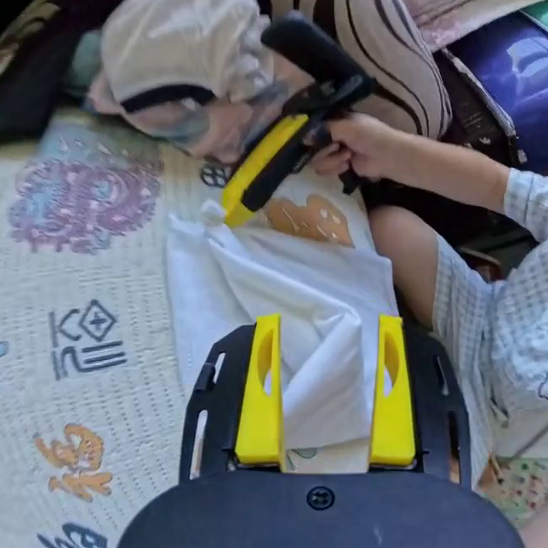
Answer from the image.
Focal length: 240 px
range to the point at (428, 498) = 3 centimetres
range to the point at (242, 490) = 4 centimetres
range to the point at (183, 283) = 22 centimetres
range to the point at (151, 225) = 23 centimetres
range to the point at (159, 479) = 14 centimetres
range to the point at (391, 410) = 6 centimetres
